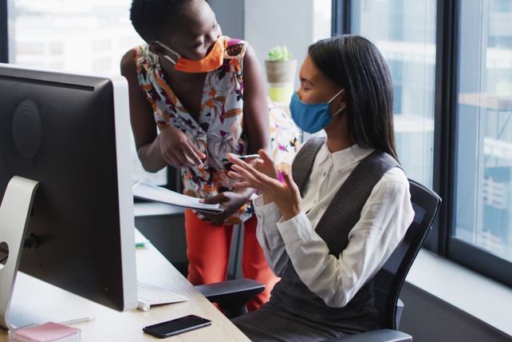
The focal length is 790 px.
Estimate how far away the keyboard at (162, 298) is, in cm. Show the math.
Opposite edges: (136, 298), (188, 298)
Real size parallel to the image plane ~ 11.0 cm
Apparent size = 188 - 136 = 52 px
Depth = focal length * real size / apparent size = 790 * 11.0 / 52 = 167.1 cm
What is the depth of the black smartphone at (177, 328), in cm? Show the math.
Opposite edges: (146, 334), (206, 319)
Real size parallel to the image plane ~ 11.8 cm
Apparent size = sqrt((206 - 146)**2 + (334 - 319)**2) = 62 px
Depth = focal length * real size / apparent size = 790 * 11.8 / 62 = 150.4 cm
